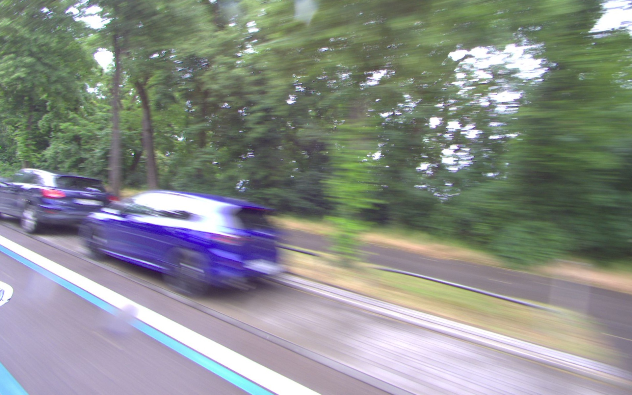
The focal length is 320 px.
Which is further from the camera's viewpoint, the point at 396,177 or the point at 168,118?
the point at 168,118

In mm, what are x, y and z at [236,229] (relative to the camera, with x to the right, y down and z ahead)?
(-1168, 327, 4673)

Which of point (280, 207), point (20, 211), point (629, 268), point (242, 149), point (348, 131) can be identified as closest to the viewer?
point (348, 131)

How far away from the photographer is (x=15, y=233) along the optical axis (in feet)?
24.8

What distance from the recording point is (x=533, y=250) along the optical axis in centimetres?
941

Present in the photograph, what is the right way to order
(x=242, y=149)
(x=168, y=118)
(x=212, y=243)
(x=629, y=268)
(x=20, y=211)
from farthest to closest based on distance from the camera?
(x=168, y=118), (x=242, y=149), (x=629, y=268), (x=20, y=211), (x=212, y=243)

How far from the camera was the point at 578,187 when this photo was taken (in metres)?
9.45

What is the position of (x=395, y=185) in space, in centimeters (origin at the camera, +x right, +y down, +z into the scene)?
(309, -79, 1284)

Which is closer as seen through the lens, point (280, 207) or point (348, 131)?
point (348, 131)

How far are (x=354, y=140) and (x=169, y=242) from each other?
13.9 feet

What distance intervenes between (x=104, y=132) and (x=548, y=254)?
2862cm

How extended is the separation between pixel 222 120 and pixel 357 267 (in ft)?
45.4

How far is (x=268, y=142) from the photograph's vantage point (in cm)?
1586

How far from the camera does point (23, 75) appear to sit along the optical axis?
15.4m

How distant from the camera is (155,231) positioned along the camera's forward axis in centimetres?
506

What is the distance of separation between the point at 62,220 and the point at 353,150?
22.7 feet

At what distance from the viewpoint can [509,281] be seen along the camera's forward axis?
26.9 ft

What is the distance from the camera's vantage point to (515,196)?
1178 cm

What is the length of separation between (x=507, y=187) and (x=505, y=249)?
289 cm

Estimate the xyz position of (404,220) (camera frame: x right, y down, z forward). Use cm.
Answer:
(415, 64, 1550)

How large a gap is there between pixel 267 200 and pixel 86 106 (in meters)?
23.9

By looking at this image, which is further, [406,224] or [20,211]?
[406,224]

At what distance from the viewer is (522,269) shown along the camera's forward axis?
30.8 feet
